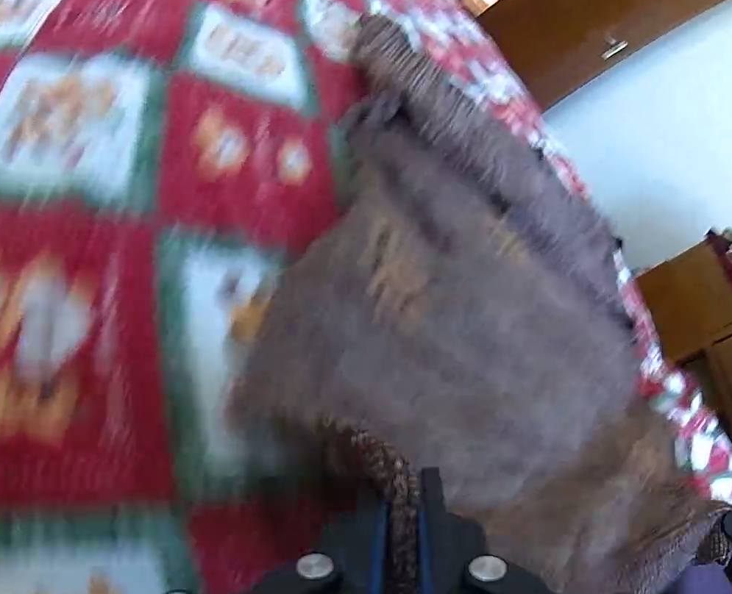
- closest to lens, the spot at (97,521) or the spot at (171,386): The spot at (97,521)
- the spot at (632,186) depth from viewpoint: 187.7 centimetres
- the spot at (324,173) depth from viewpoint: 22.6 centimetres
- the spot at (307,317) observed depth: 16.9 centimetres
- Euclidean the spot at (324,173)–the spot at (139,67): 11.2 centimetres
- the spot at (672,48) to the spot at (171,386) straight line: 264.6 centimetres
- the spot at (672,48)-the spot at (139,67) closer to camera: The spot at (139,67)
